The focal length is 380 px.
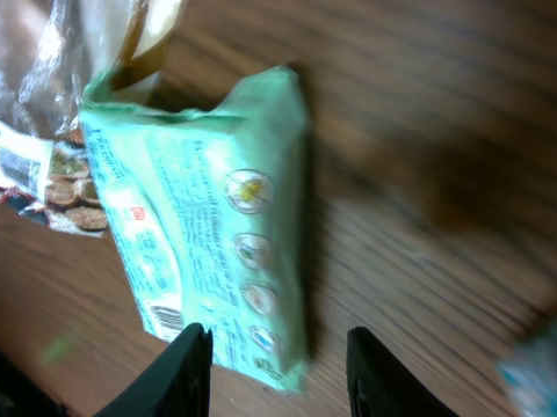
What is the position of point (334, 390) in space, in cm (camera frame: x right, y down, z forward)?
(2.4, 7.6, 15.6)

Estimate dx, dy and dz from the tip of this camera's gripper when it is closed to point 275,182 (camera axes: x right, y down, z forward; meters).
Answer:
(-0.003, -0.041, 0.001)

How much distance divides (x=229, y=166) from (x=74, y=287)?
186mm

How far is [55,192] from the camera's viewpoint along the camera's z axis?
154 mm

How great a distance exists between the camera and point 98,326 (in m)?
0.236

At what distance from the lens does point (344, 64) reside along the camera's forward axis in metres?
0.099

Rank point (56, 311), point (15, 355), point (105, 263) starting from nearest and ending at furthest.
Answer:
point (105, 263), point (56, 311), point (15, 355)

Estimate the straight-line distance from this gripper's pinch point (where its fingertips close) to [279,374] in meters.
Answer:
0.047

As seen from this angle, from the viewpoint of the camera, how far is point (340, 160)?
0.111 meters

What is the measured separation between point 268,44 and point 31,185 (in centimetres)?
11.3

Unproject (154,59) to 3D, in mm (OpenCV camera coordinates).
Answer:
(-41, -50, 126)

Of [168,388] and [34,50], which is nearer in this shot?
[168,388]

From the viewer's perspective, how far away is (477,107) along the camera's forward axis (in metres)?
0.088

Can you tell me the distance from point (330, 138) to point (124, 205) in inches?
2.66

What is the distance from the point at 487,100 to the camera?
0.086m

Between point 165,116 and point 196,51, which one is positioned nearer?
point 165,116

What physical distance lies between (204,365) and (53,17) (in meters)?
0.110

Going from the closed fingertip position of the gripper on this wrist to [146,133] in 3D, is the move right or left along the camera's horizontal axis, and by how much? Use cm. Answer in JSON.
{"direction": "left", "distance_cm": 3.6}

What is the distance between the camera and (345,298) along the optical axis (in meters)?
0.132

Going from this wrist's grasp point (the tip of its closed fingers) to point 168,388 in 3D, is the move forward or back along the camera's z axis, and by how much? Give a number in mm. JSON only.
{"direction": "back", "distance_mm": 32}

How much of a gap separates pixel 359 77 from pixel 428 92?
0.060 feet

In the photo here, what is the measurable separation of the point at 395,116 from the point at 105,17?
9.1cm

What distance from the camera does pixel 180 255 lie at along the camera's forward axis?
123mm

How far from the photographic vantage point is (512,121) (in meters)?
0.086

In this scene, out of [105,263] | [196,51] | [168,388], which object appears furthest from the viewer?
[105,263]

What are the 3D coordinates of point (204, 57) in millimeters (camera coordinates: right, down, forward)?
(-23, -47, 118)
